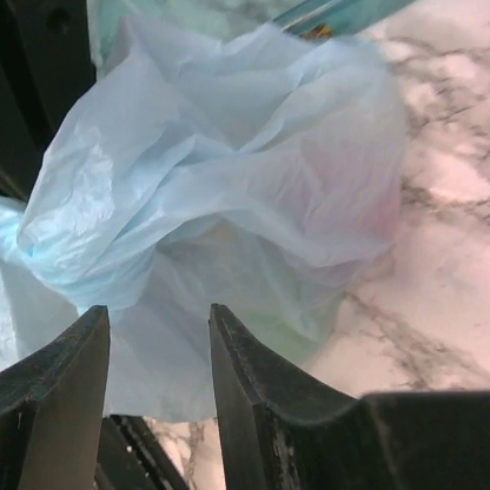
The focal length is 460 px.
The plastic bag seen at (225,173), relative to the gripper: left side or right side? right
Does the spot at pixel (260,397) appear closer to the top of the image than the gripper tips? no
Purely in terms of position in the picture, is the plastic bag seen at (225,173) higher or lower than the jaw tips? higher
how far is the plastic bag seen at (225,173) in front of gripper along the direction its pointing 4.4cm
